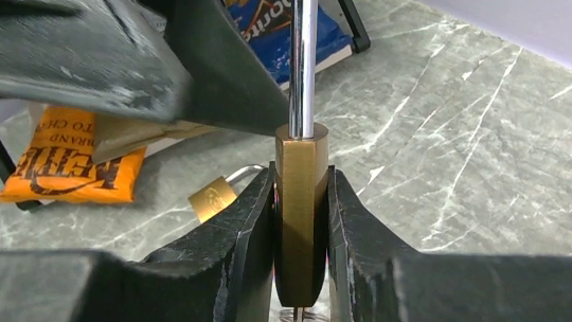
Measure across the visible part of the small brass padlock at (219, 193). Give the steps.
Physical span ≈ 9.5 cm
Edges: (195, 210), (262, 165)
Span in the image = sqrt((262 - 195)^2 + (210 - 165)^2) = 81 px
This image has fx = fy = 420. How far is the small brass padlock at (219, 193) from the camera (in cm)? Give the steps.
Depth = focal length * physical span / span in the image = 420 * 9.5 / 81 = 49.3 cm
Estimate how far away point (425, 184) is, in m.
0.486
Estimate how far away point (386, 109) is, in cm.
55.6
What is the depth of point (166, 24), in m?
0.202
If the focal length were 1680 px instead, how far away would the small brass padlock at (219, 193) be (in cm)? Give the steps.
Depth = focal length * physical span / span in the image = 1680 * 9.5 / 81 = 197.0 cm
